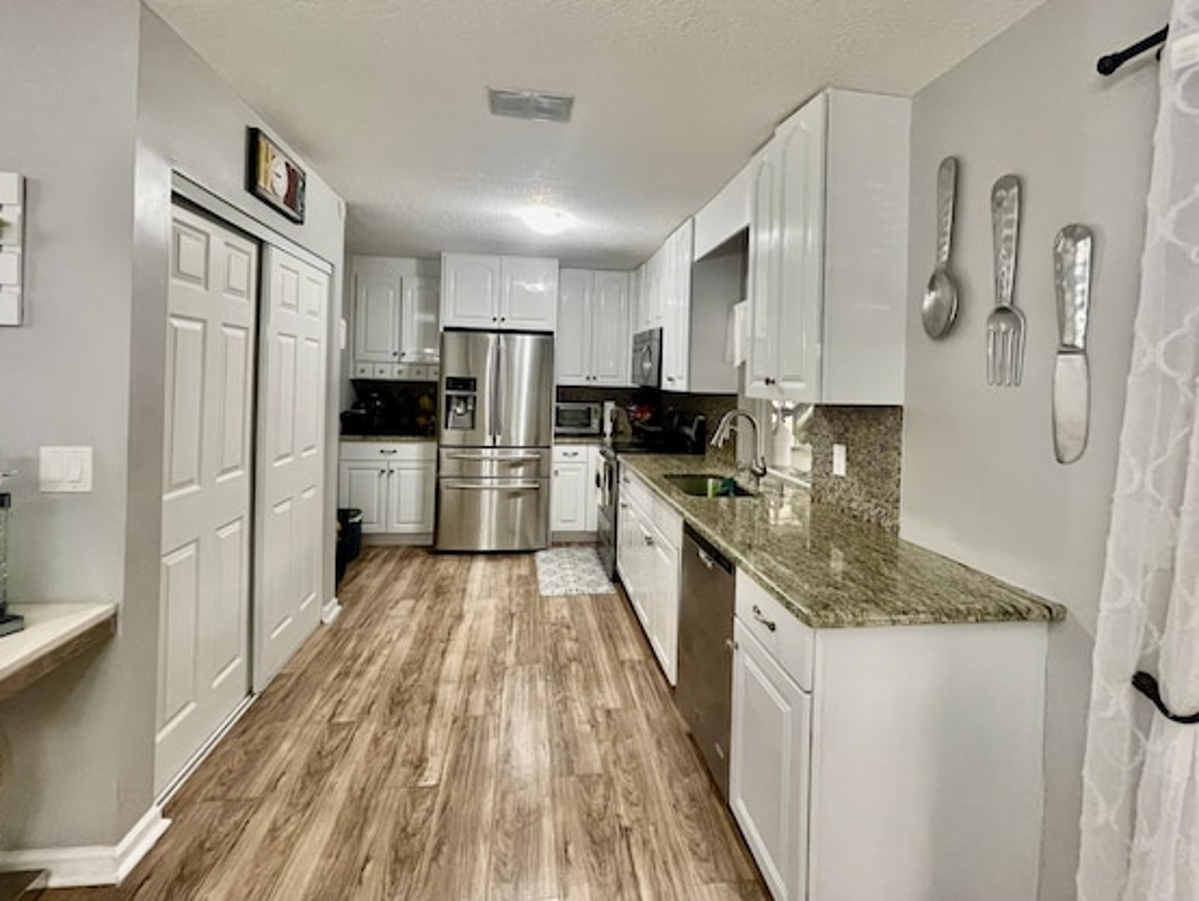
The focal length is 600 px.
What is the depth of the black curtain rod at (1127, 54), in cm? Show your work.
Opposite edges: (1096, 71), (1167, 36)
Actual span ≈ 16.3 cm
Span in pixels = √((1167 − 1096)² + (71 − 36)²) = 79 px
Depth = focal length × actual span ÷ span in pixels = 600 × 16.3 ÷ 79 = 123.8 cm
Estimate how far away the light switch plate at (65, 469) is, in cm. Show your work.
Opposite edges: (38, 469), (93, 469)
Actual span ≈ 14.5 cm
Span in pixels = 93 − 38 = 55 px
Depth = focal length × actual span ÷ span in pixels = 600 × 14.5 ÷ 55 = 158.2 cm
